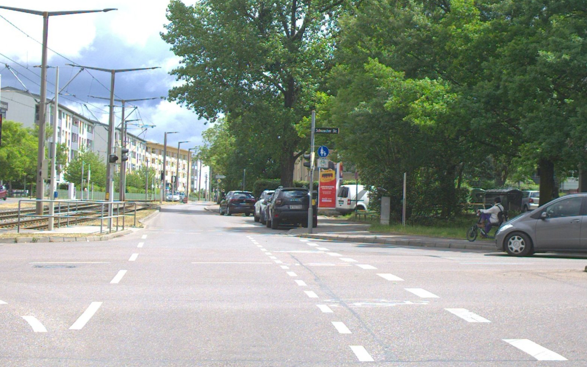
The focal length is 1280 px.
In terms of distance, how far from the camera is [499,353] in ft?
36.9

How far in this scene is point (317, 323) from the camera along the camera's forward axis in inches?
534

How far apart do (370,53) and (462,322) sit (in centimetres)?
3807

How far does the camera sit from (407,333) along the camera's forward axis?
41.8ft

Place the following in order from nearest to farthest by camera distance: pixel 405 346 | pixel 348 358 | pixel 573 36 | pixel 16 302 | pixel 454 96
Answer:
pixel 348 358, pixel 405 346, pixel 16 302, pixel 573 36, pixel 454 96

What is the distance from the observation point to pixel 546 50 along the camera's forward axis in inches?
1573

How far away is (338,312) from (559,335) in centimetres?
308

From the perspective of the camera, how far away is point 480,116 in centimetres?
4129

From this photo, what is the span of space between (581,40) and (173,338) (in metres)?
24.7

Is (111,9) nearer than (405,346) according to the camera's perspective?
No

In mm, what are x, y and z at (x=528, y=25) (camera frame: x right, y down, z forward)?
(6740, -4514, 36899)

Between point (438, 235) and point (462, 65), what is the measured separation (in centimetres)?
728

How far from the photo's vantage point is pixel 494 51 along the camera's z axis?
4338cm

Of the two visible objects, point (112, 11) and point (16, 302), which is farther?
point (112, 11)

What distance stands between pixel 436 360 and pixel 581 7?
27.0 metres

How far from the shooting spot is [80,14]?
6073 centimetres

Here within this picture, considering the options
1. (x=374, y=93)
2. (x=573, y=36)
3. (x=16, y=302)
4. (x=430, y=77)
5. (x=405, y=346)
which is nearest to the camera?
(x=405, y=346)

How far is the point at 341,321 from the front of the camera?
45.1ft

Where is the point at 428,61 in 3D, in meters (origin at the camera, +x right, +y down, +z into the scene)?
(5.09, -4.57, 48.50)

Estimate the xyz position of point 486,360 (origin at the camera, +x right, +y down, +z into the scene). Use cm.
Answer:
(162, 147, 1078)

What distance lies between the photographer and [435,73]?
1901 inches

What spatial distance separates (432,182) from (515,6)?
303 inches

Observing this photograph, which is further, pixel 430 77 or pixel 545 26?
pixel 430 77
